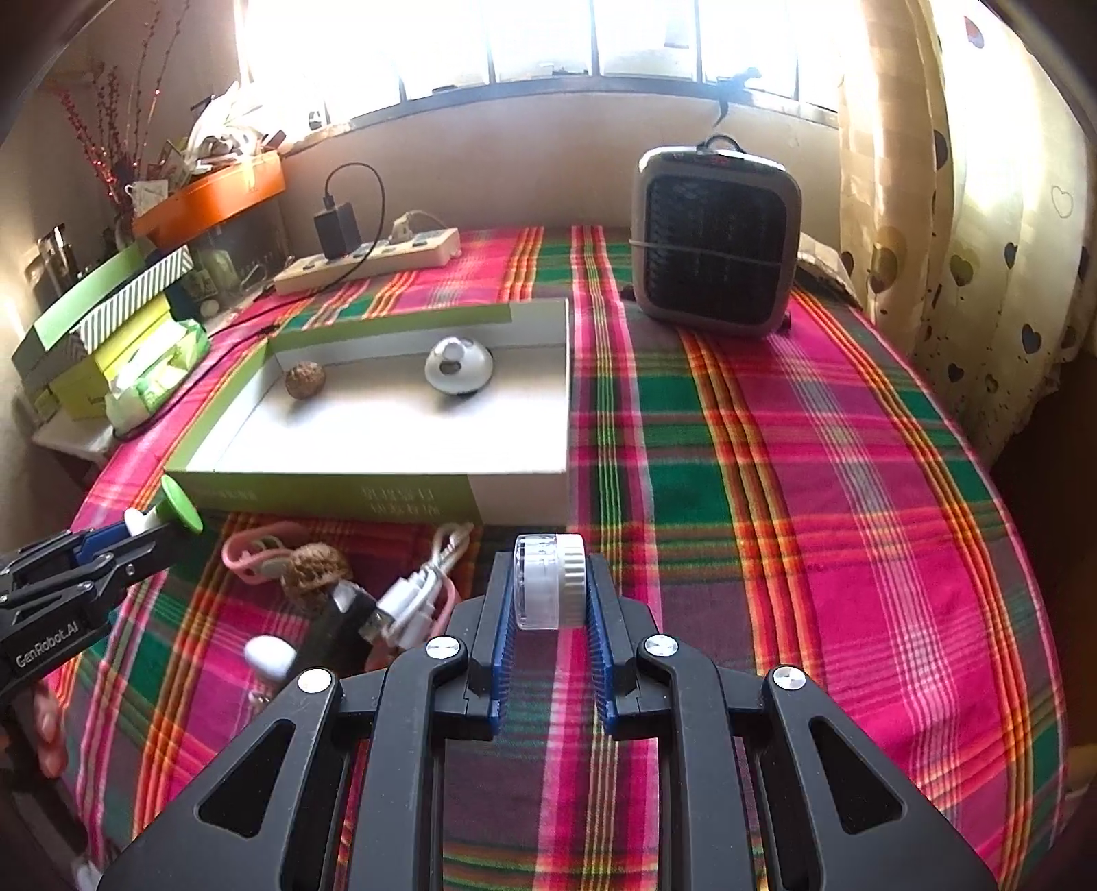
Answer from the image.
Q1. Does moving the pink-and-green plaid cloth at (x=782, y=493) to the image centre require increasing its x-coordinate? Format: JSON
A1. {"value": "no"}

Q2. Which image half, right or left, should the arm drop a lid in so it is on the other side from the part of the pink-and-green plaid cloth at (x=782, y=493)? Format: JSON
A2. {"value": "left"}

